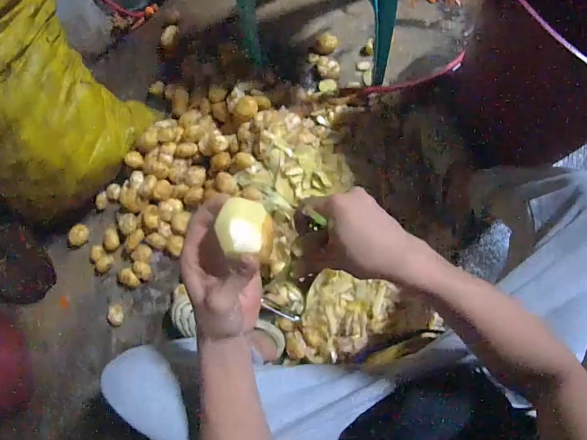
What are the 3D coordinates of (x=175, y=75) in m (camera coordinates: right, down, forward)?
(-0.359, -0.436, 1.065)

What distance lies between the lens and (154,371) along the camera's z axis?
0.429 metres

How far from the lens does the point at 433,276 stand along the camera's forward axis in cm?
34.5

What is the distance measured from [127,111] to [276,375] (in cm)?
80.3

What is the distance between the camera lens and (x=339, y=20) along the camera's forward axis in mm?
1047

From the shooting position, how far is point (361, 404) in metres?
0.441

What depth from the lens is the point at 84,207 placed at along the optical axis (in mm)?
963

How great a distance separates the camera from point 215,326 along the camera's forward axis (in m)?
0.331

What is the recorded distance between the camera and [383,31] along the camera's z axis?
0.746 meters

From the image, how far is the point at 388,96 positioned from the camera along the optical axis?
38.42 inches

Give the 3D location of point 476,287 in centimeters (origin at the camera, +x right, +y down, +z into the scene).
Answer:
(17.9, 6.9, 34.3)

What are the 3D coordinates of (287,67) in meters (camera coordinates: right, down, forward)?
(-0.018, -0.433, 1.026)

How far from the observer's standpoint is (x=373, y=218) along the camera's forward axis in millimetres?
366

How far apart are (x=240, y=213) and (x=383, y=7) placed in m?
0.619
